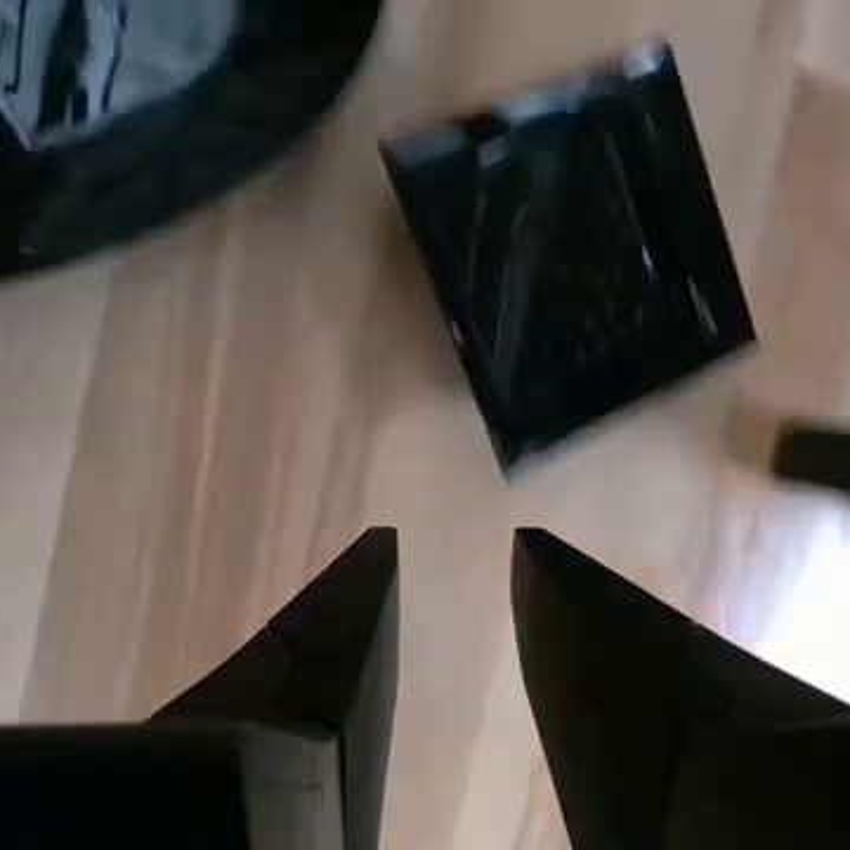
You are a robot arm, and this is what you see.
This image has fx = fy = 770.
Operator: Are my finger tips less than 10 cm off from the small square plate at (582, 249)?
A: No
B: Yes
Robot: B
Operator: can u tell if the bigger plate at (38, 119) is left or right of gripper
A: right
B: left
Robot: B
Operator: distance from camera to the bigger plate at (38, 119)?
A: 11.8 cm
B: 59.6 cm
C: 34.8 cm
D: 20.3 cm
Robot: A
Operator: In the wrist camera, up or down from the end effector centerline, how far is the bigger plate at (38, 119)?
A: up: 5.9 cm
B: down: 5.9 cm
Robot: A
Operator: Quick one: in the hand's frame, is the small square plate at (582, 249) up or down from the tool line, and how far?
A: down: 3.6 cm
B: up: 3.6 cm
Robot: B
